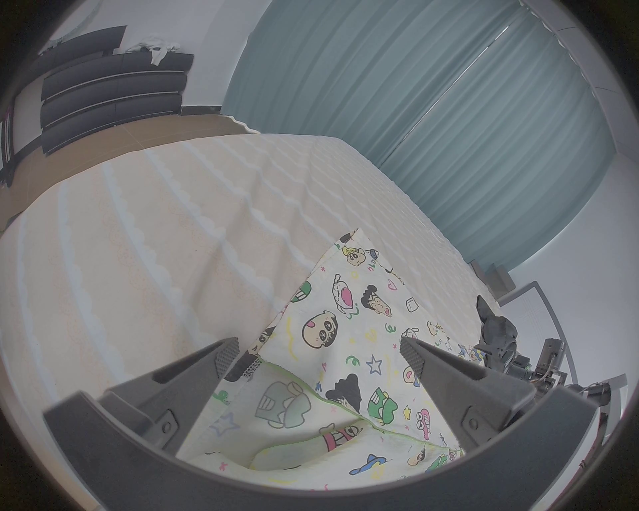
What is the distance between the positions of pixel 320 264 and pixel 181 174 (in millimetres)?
254

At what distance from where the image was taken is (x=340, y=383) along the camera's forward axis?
151mm

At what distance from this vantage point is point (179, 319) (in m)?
0.12

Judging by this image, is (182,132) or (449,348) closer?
(449,348)

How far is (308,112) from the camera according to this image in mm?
1167

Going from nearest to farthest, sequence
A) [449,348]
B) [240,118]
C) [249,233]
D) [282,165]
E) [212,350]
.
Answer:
[212,350] < [249,233] < [449,348] < [282,165] < [240,118]

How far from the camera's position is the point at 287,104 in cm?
118.1

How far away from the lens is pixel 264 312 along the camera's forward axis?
6.51 inches

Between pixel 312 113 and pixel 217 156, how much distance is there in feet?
4.34

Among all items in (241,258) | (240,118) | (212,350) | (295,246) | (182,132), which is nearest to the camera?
(212,350)

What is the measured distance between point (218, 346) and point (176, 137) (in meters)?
1.60

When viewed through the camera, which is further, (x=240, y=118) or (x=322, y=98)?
(x=240, y=118)

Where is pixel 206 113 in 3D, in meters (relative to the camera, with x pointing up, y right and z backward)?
(1.505, -1.186, -1.294)

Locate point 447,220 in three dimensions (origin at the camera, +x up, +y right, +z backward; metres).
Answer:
(0.295, 1.086, -1.242)

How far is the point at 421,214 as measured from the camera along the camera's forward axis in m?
0.96

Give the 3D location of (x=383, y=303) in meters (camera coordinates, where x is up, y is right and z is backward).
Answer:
(-0.076, 0.102, -0.259)

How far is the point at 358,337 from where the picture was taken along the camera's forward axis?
20.1cm

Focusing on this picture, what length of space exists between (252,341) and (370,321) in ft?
0.51

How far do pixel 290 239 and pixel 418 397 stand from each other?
0.31 m

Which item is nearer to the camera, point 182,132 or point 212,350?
point 212,350

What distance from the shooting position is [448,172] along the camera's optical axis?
3.393 feet

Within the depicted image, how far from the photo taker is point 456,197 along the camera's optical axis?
3.637ft

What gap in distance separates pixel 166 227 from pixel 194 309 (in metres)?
0.10
